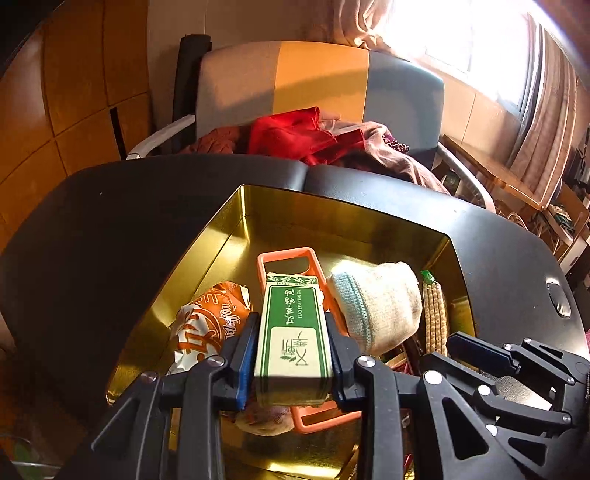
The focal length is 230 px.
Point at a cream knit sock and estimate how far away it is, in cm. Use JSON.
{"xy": [379, 303], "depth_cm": 13.6}
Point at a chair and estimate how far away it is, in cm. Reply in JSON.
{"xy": [295, 81], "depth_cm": 71.5}
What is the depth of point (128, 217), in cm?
31.0
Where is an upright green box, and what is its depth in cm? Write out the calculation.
Location: (291, 333)
Edges: (258, 338), (329, 343)
Span in pixels = √((329 − 258)² + (343 − 338)²) = 71 px
True span ≈ 2.9 cm
Distance from the camera = focal length × true span / span in pixels = 230 × 2.9 / 71 = 9.4 cm
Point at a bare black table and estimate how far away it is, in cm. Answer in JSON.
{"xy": [110, 220], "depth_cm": 30.4}
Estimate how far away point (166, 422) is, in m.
0.06
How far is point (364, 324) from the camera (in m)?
0.13
